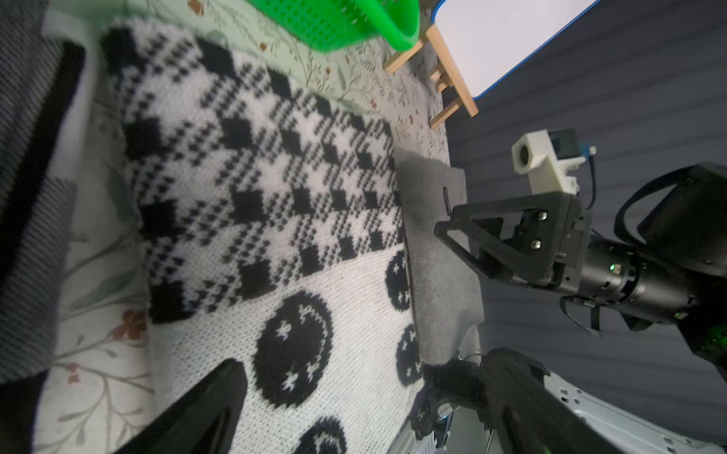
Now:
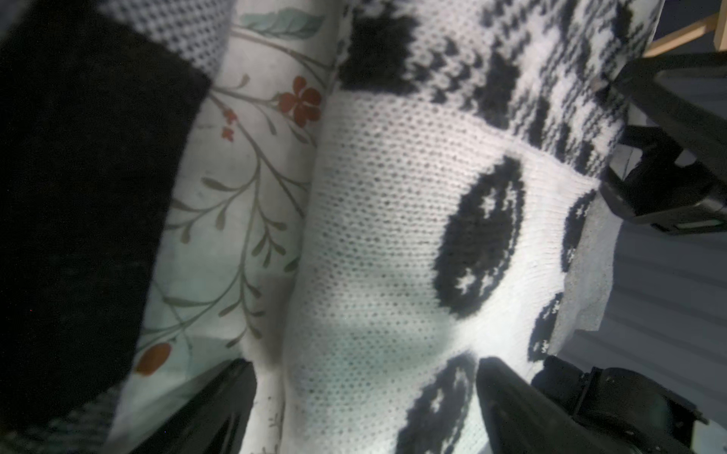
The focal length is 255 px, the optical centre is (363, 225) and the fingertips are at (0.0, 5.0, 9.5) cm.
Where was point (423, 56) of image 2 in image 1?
[193, 296]
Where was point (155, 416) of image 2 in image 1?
out of view
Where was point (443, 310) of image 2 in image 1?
[281, 408]
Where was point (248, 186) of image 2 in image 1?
[100, 401]
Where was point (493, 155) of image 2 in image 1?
[271, 307]
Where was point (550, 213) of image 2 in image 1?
[364, 287]
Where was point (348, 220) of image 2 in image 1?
[178, 396]
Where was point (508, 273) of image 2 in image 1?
[335, 349]
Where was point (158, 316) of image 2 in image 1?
out of view
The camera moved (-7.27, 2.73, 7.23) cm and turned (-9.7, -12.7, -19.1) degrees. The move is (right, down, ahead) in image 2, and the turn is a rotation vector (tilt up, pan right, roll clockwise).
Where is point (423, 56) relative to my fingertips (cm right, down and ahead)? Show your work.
Same point in image 1: (193, 296)
Lens distortion: small
With the camera's turn undone = (193, 296) rotated by (9.7, 12.7, 19.1) degrees = (261, 204)
Shift in x = 261 - 423 = -162 px
Pixels from centre = 261 - 363 = -102 px
Depth = (focal length · move right - pixels from centre · move ahead) / shift = (255 · (-7.27) - (-102) · 7.23) / (-162) = (-1853.85 - (-737.46)) / (-162) = -1116.39 / (-162) = 6.9 cm
Right of the camera ≈ 1.6 cm
Down from the camera ≈ -4.3 cm
From the fingertips = (right, down, depth) - fingertips = (1.6, -4.3, 6.9) - (0.0, 5.0, 9.5) = (1.6, -9.3, -2.6) cm
If I closed now, would that point be between the fingertips? no
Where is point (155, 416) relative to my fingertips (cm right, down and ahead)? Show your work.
Same point in image 1: out of view, so can't triangulate
Depth ≈ 8.3 cm
Right of the camera ≈ -6.8 cm
Down from the camera ≈ 5.9 cm
From the fingertips = (right, down, depth) - fingertips = (-6.8, 5.9, 8.3) - (0.0, 5.0, 9.5) = (-6.8, 0.9, -1.2) cm
If I closed now, would that point be between the fingertips? no
